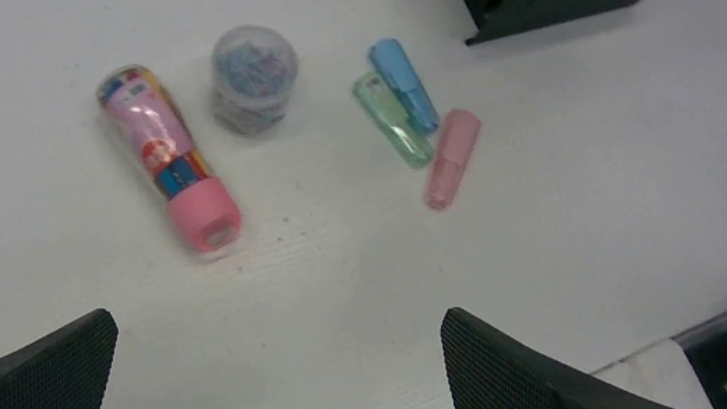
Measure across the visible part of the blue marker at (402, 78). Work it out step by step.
Actual size ≈ 8.4 cm
Edge pixels: (378, 41), (436, 129)
Size in the image = √((436 − 378)² + (129 − 41)²) = 105 px
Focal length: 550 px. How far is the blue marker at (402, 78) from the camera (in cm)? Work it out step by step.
Distance from the camera = focal length × actual size ÷ size in the image = 550 × 8.4 ÷ 105 = 44.0 cm
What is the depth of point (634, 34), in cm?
50.2
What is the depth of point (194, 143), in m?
0.369
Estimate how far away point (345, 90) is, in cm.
43.5
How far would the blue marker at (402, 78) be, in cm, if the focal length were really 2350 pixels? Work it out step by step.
Distance from the camera = focal length × actual size ÷ size in the image = 2350 × 8.4 ÷ 105 = 188.0 cm
